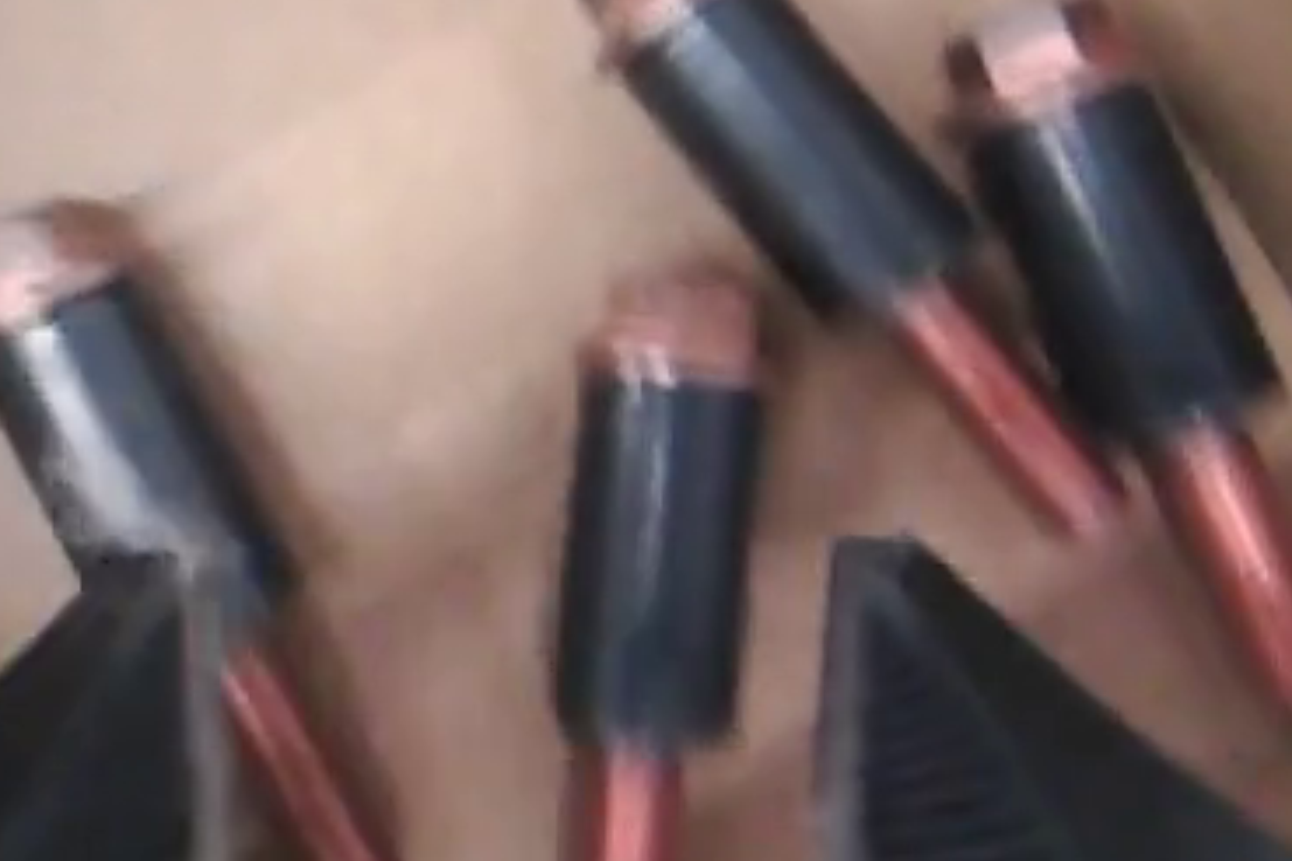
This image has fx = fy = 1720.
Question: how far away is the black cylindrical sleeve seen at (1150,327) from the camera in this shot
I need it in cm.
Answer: Around 17.6cm

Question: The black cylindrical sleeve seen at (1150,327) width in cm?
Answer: Around 1.9cm

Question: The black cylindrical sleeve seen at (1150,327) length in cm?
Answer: Around 3.4cm

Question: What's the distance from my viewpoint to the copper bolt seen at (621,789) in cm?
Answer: Around 17.5cm

